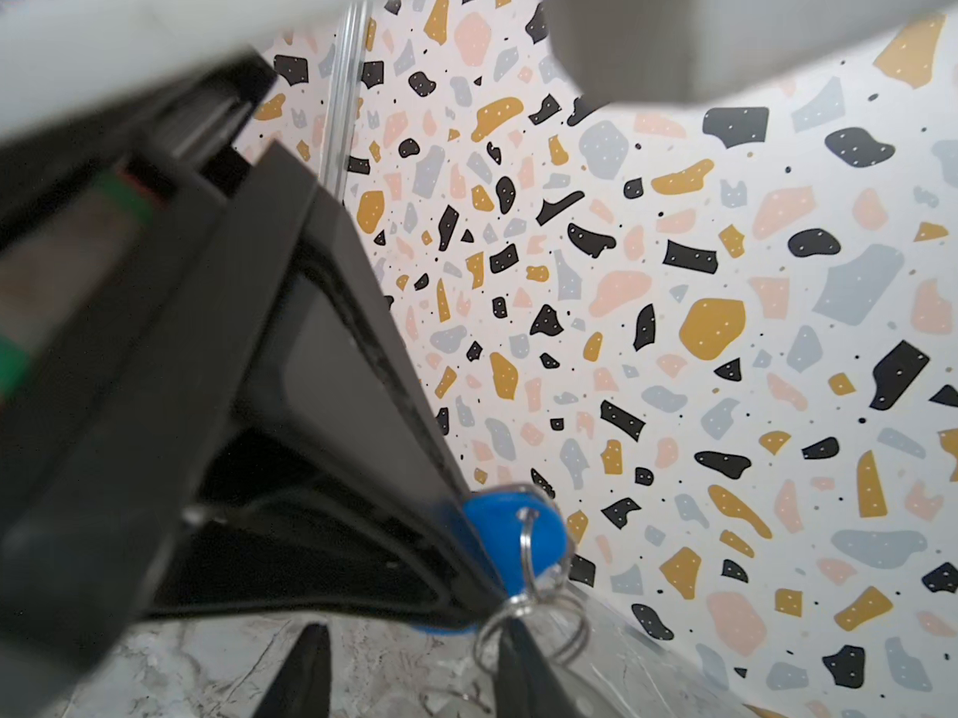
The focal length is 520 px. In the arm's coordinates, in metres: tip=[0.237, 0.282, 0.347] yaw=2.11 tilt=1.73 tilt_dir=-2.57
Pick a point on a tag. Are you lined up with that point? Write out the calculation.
Tag: at (512, 533)
Spot straight below the gripper: (407, 646)
Gap right in the picture ≈ 0.016 m
Gap up in the picture ≈ 0.009 m
Picture right, in the arm's axes = (cos(yaw), sin(yaw)) = (cos(2.11), sin(2.11)) = (-0.513, 0.858)
Picture up, in the arm's axes = (-sin(yaw), cos(yaw)) = (-0.858, -0.513)
Move = gap right × picture right + gap up × picture up = 0.016 × (-0.513, 0.858) + 0.009 × (-0.858, -0.513) = (-0.016, 0.009) m
Goal = tip + move = (0.237, 0.282) + (-0.016, 0.009) = (0.221, 0.291) m
Distance to move = √((-0.016)² + 0.009²) = 0.018 m
Lined up (within 0.02 m)? 0.018 < 0.02, so yes
